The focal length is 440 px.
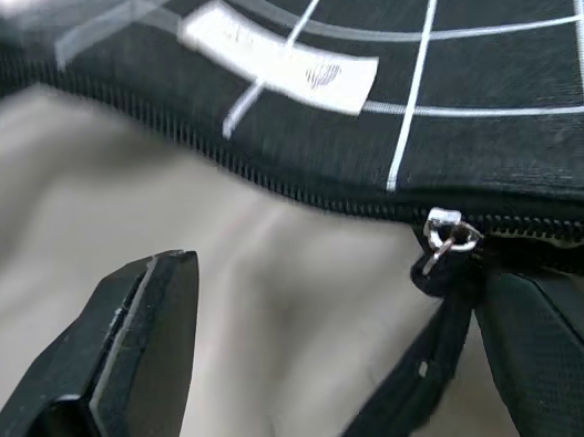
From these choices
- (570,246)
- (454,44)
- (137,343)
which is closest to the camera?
(137,343)

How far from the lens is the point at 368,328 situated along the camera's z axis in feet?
0.378

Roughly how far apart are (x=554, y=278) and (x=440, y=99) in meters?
0.049

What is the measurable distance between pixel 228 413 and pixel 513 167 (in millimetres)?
91

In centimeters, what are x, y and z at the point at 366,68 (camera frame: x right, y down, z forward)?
(2.0, -4.0, 11.6)

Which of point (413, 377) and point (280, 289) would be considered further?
point (280, 289)

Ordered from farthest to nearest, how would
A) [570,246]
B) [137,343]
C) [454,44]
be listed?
[454,44] → [570,246] → [137,343]

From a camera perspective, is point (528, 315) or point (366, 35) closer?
point (528, 315)

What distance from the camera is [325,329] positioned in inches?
4.67

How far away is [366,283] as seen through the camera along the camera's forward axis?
4.75 inches

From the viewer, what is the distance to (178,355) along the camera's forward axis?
0.262 feet

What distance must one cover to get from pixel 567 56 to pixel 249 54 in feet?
0.255

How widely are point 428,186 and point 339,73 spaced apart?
0.045 m

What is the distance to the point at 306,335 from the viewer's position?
0.392 feet

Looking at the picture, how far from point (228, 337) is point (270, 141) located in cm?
5.9

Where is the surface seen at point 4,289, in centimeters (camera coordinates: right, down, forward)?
(-10.8, 2.7, 16.2)

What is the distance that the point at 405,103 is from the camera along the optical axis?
105mm

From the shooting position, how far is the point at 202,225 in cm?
14.6

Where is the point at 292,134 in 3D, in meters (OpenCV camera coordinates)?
(0.000, -0.020, 0.103)

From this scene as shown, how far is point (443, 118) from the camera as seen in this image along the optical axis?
9.9 cm

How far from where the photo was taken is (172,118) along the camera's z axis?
4.06 inches
